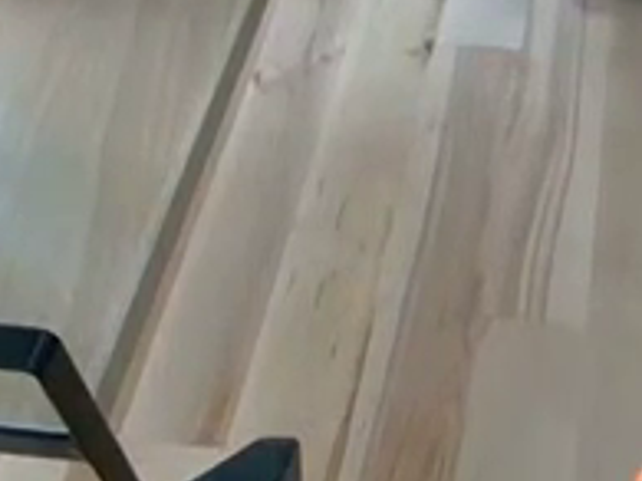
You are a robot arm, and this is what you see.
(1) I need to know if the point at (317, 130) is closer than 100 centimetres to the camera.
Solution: yes
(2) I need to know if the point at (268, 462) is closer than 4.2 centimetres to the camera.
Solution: no
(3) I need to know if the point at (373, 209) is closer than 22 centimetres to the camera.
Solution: no
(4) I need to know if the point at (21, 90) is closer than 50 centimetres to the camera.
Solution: yes
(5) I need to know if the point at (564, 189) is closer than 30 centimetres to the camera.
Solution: no
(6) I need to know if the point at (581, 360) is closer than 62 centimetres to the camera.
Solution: yes
